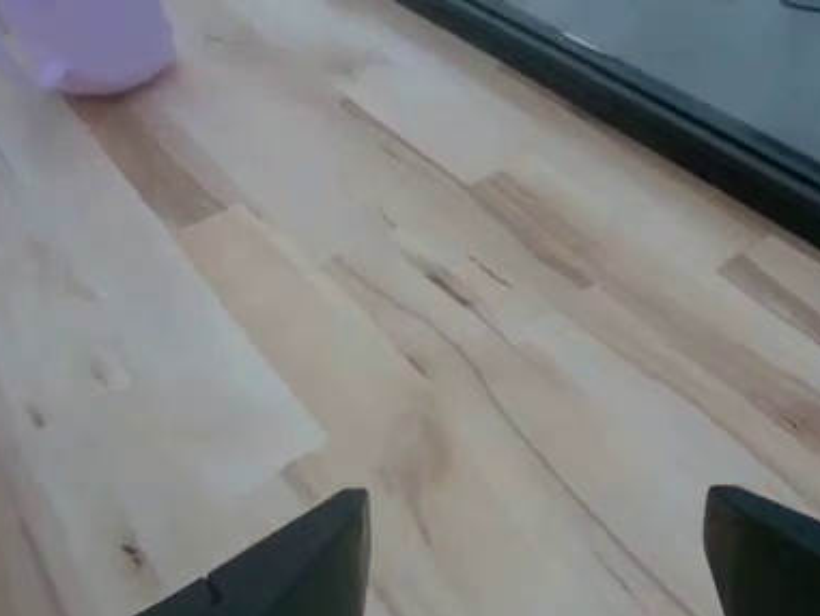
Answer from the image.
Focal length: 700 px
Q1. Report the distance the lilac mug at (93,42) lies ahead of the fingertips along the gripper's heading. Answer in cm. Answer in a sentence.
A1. Depth-wise, along the approach, the lilac mug at (93,42) lies in front of the fingers by 32.1 cm.

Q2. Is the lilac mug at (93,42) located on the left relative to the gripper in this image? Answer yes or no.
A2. Yes.

